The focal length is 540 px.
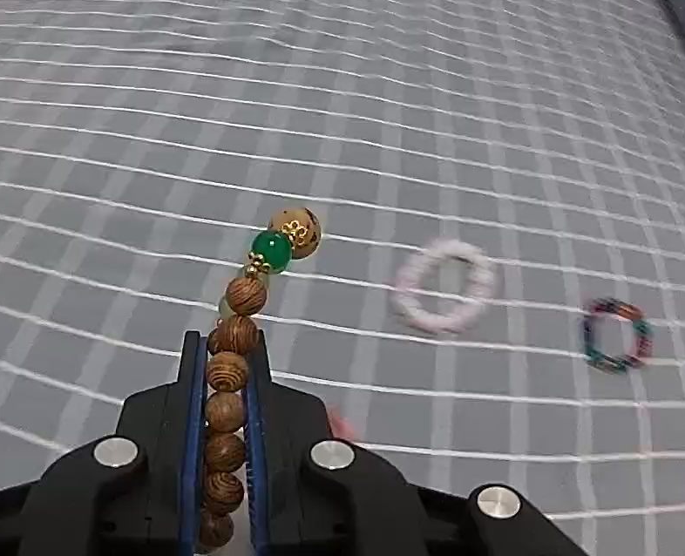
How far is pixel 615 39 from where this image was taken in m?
0.667

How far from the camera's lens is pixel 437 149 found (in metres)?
0.457

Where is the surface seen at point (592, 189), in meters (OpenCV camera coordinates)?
(0.237, -0.074, 0.460)

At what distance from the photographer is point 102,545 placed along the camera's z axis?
0.193 feet

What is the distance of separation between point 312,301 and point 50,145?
0.255 meters

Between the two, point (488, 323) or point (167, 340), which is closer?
point (167, 340)

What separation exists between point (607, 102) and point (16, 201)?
24.61 inches

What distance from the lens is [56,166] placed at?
0.371 meters

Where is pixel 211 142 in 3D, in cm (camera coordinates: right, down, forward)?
(-10.5, -11.0, 41.7)

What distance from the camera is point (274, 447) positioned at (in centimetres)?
8.0

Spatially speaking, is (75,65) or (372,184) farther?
(75,65)

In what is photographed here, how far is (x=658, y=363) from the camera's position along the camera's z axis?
344 millimetres

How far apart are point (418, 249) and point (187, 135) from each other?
0.685 ft

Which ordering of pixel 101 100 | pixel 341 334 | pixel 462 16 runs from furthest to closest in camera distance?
pixel 462 16 > pixel 101 100 > pixel 341 334

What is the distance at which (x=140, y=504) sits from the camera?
67 millimetres

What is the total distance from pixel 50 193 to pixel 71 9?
0.336 m

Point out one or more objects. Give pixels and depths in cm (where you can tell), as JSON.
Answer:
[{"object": "green bead", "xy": [272, 252], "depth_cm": 12.5}, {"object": "bed", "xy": [302, 43], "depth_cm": 53.3}, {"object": "wooden bead bracelet", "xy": [228, 409]}, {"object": "pink bead ring", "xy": [444, 293]}]

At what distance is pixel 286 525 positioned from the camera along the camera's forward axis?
67 mm
